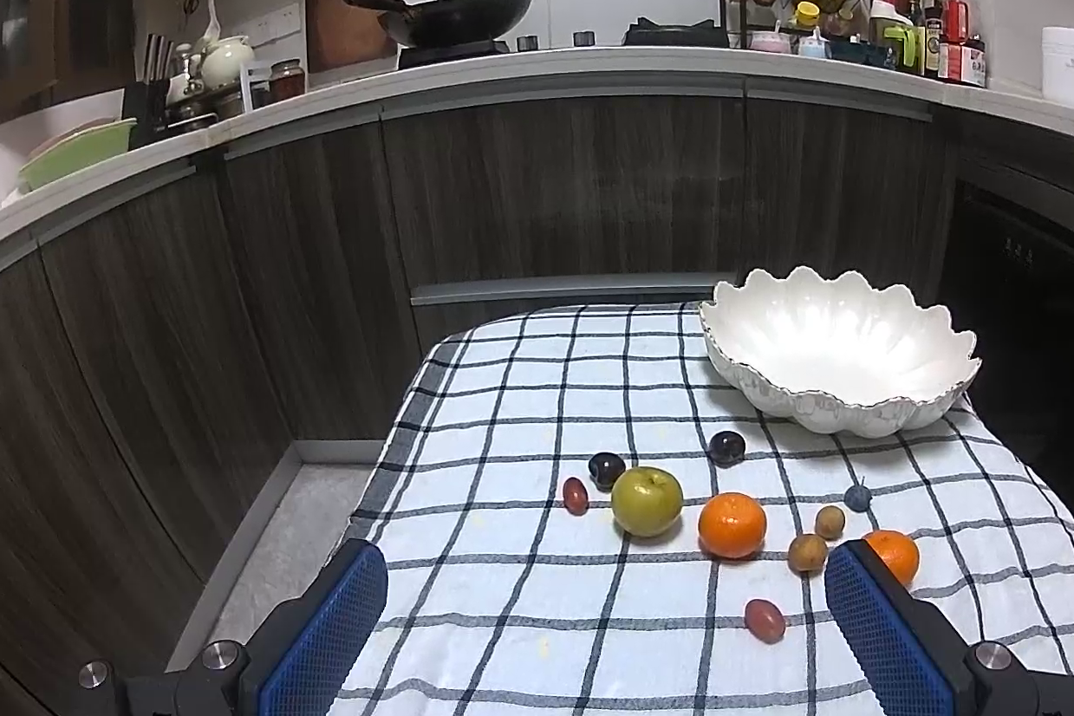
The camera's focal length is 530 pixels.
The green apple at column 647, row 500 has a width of 1.9 inches.
